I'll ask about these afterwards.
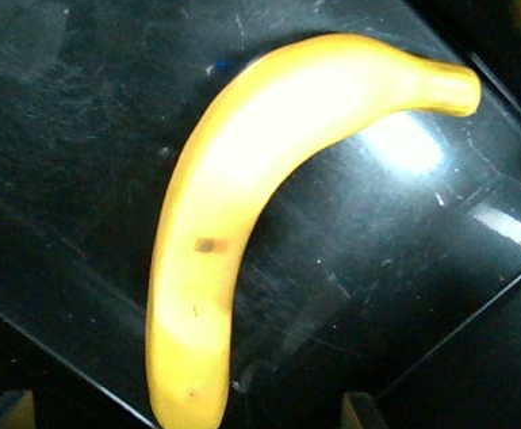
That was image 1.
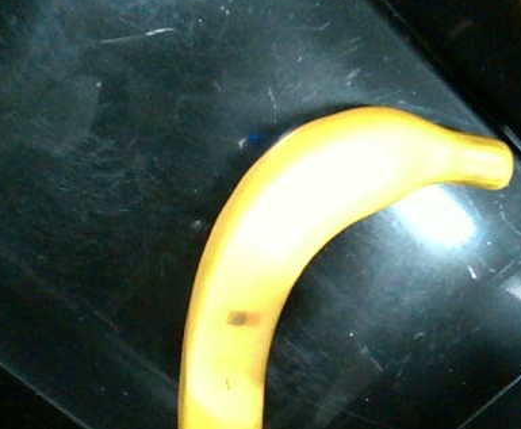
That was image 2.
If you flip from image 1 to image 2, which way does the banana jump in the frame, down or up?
down

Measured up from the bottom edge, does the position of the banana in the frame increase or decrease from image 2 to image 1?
increase

